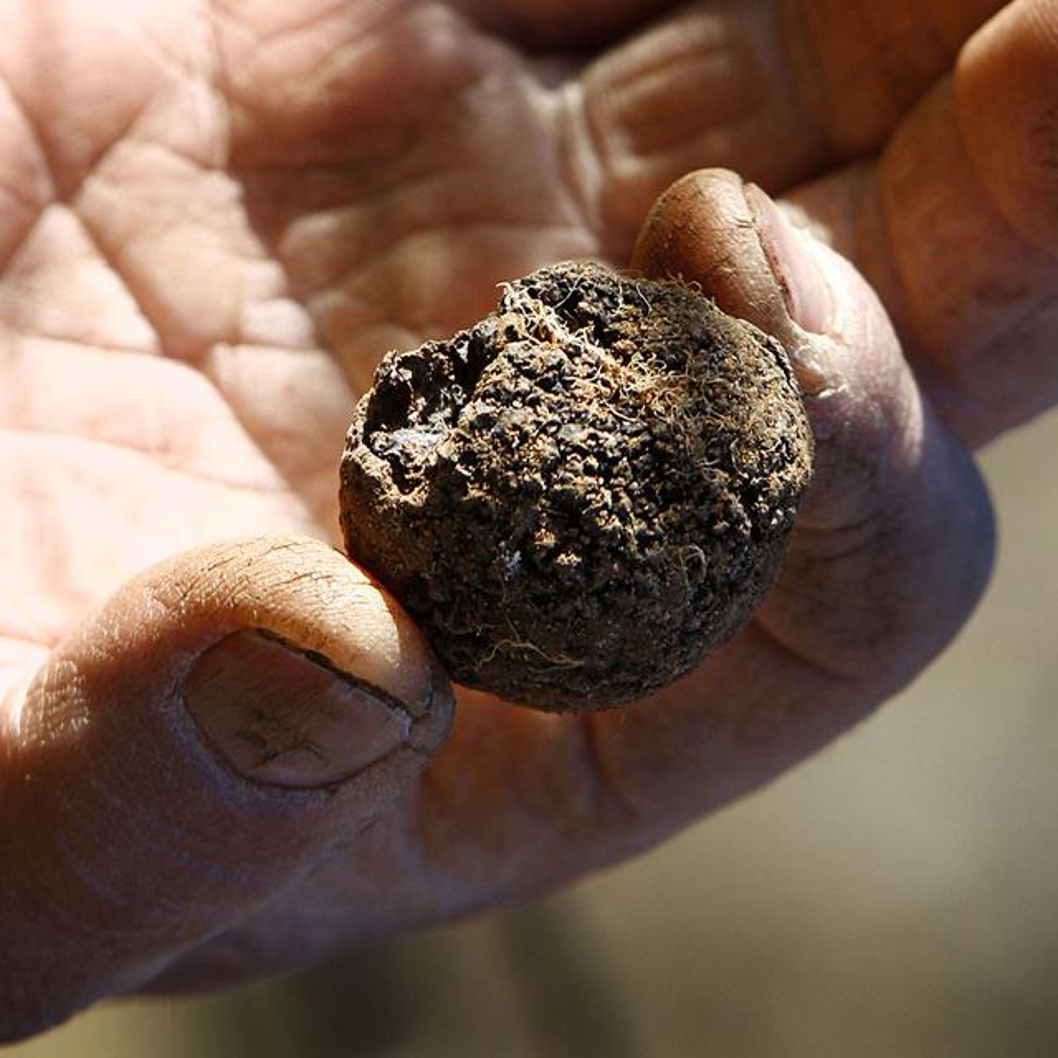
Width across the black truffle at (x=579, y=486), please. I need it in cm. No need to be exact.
3
